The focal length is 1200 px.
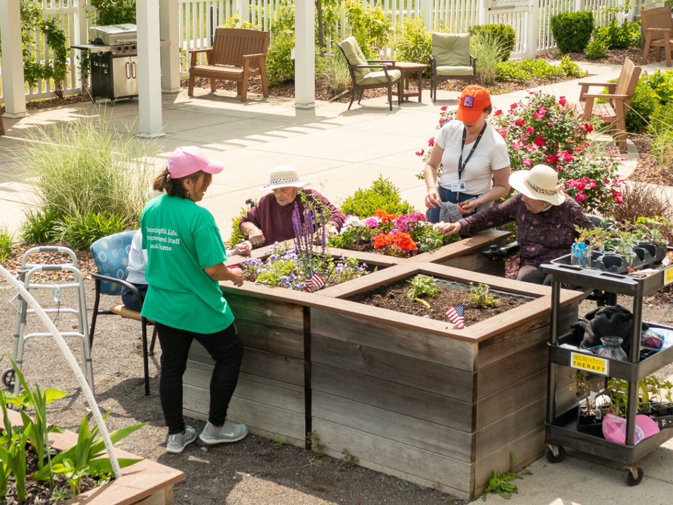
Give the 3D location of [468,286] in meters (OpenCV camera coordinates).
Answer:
(0.71, 0.18, 6.47)

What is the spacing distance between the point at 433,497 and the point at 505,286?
1238 millimetres

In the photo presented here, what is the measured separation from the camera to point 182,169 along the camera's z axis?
574cm

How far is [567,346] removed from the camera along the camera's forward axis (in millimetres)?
5988

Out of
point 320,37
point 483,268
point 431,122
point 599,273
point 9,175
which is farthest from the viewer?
point 320,37

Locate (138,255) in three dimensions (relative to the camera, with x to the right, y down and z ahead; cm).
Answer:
(-110, 2, 662)

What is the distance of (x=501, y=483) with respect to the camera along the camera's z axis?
582cm

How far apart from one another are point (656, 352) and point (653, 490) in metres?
0.68

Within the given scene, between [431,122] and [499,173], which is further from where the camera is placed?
[431,122]

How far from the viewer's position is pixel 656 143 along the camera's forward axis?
43.9 feet

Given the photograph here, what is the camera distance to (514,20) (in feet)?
74.6

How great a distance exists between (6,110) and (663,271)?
12.9 m

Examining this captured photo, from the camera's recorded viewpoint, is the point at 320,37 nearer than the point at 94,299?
No

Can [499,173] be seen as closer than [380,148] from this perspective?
Yes

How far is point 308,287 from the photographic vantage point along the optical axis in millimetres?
6389

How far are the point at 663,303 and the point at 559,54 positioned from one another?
50.8 feet

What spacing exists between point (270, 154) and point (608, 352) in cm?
867

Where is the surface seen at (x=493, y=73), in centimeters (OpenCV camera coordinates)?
(257, -293, 1975)

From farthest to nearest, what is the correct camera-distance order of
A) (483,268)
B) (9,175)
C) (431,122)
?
(431,122), (9,175), (483,268)

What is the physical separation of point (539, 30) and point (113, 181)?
14.7 metres

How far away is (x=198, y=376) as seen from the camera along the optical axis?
666 centimetres

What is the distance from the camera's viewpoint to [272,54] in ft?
64.2

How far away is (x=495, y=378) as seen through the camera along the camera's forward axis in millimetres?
5759
